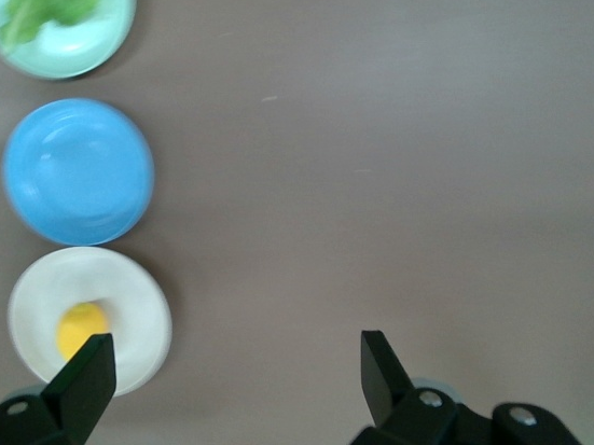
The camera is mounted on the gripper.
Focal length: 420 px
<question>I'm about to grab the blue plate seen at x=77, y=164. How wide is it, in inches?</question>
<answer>Around 7.9in across.</answer>
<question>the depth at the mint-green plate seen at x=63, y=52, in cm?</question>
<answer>The camera is 54.4cm from the mint-green plate seen at x=63, y=52.</answer>
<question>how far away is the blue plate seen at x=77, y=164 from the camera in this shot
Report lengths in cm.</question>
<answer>56.7cm, roughly.</answer>
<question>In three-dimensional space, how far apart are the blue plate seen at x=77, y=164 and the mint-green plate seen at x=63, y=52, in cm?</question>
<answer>~14.8cm</answer>
